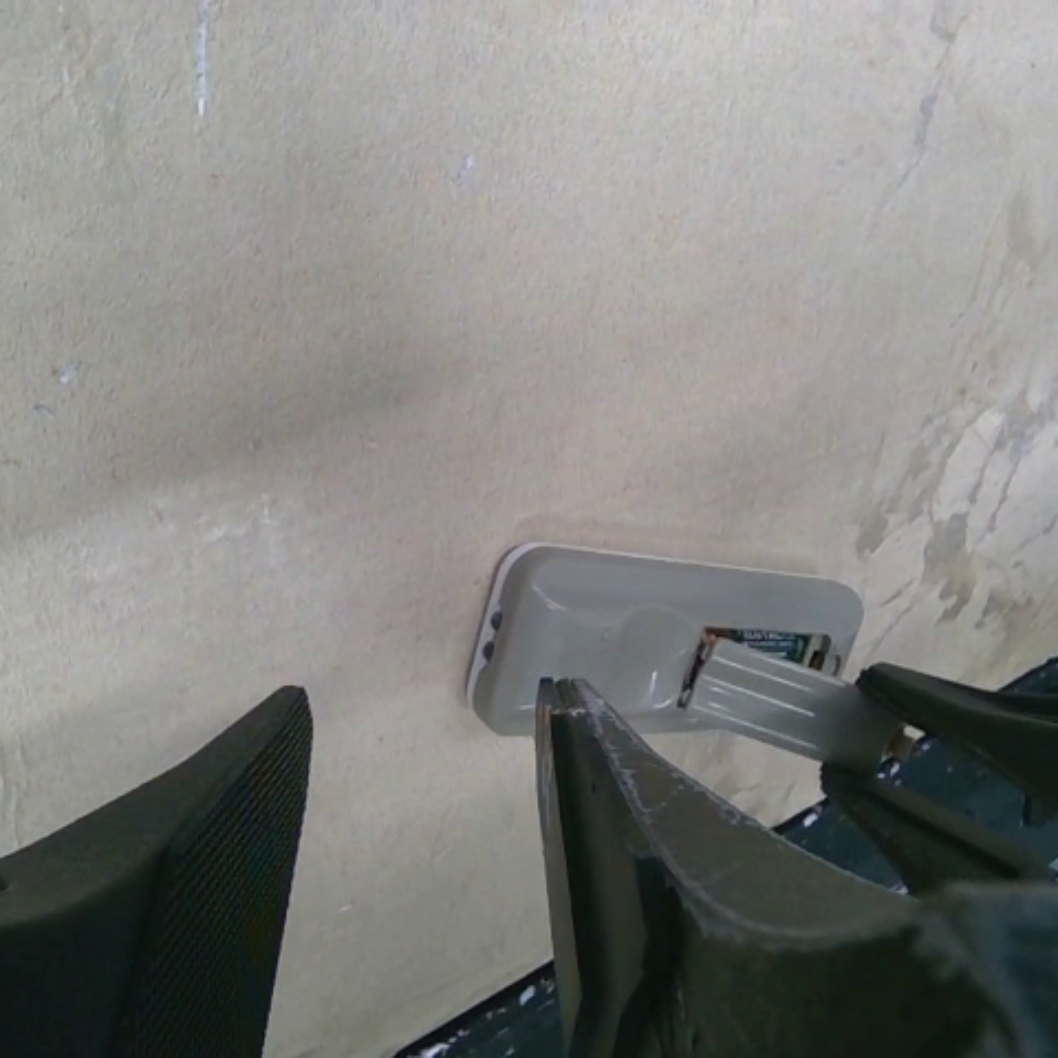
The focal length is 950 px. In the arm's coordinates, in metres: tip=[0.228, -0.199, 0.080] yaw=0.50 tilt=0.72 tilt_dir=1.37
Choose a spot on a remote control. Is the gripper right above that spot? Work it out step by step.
Remote control: pixel (618, 607)
Going straight down, the gripper lands at: (284, 560)
Gap right in the image ≈ 0.079 m
Gap up in the image ≈ -0.020 m
Image right, in the arm's axes = (cos(yaw), sin(yaw)) = (cos(0.50), sin(0.50)) = (0.878, 0.479)
Image up, in the arm's axes = (-sin(yaw), cos(yaw)) = (-0.479, 0.878)
Move = gap right · image right + gap up · image up = 0.079 · (0.878, 0.479) + (-0.020) · (-0.479, 0.878) = (0.079, 0.020) m
Goal = tip + move = (0.228, -0.199) + (0.079, 0.020) = (0.307, -0.179) m
Distance to move = √(0.079² + 0.020²) = 0.081 m
Lined up (within 0.02 m)? 0.081 ≥ 0.02, so no
